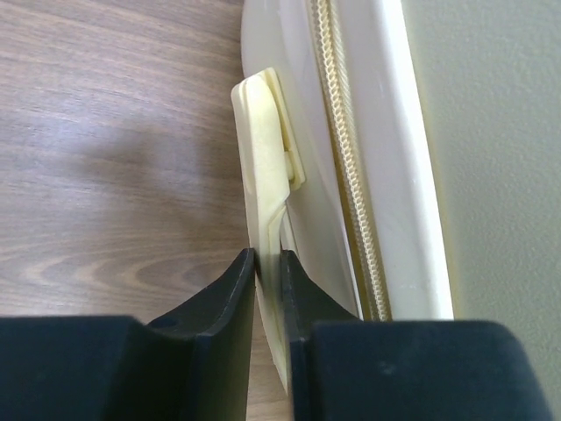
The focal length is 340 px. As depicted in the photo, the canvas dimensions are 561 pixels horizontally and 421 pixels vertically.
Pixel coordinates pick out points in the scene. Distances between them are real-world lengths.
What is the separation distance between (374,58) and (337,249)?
61 mm

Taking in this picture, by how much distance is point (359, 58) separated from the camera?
91 mm

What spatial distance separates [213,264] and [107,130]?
0.310 ft

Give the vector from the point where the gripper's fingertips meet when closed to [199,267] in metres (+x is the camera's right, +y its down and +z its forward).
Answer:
(-0.044, 0.013, 0.057)

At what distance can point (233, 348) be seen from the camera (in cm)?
8.0

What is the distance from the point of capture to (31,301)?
0.173m

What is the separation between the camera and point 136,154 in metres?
0.184

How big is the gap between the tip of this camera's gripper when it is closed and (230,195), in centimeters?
7.1

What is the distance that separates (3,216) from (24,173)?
0.023 m

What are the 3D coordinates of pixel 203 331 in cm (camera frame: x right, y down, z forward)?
(-1.5, 2.2, 6.5)

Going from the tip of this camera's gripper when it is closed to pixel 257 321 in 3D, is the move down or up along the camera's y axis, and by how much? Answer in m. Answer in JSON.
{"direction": "down", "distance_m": 0.051}

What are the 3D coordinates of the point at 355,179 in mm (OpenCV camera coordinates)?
(21, -10, 101)

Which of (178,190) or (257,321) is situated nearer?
(178,190)

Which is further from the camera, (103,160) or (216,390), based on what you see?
(103,160)

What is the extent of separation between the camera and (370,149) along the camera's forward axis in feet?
0.306

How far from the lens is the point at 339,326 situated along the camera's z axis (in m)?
0.033

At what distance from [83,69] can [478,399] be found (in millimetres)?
202

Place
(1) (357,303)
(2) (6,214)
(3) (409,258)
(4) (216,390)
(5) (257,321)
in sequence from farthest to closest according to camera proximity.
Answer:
(5) (257,321) > (2) (6,214) > (1) (357,303) > (3) (409,258) > (4) (216,390)

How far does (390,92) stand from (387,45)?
0.039ft

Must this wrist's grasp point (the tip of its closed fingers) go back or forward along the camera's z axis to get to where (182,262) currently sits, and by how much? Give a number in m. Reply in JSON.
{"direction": "forward", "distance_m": 0.052}

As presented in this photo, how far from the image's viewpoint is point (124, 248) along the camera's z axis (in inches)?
7.38

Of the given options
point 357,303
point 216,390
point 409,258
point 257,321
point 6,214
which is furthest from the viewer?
point 257,321

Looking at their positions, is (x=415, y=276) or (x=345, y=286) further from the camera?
(x=345, y=286)

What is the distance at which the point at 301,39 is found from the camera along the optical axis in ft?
0.349

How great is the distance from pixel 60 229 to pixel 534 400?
199mm

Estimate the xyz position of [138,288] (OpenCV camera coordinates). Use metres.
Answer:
(-0.081, 0.041, 0.193)

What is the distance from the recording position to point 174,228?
0.647 ft
